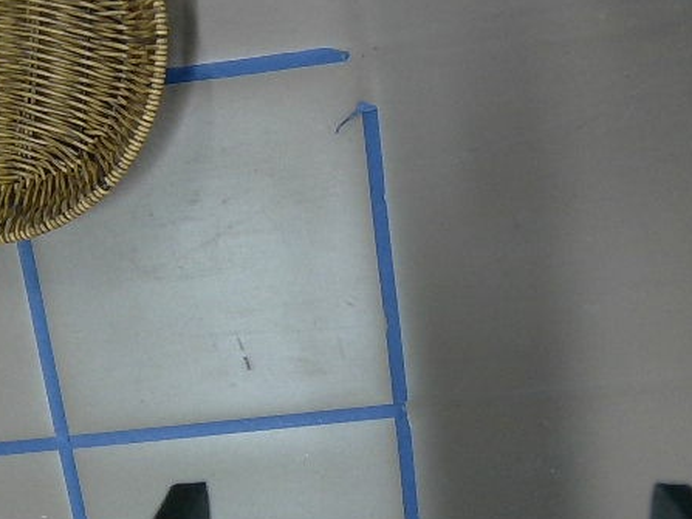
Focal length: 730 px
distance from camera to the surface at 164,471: 0.50 m
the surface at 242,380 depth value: 0.49 m
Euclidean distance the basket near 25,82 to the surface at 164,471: 0.27 m
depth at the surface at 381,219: 0.46 m
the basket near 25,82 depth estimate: 0.45 m
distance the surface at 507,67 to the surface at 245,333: 0.24 m
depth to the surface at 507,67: 0.44 m
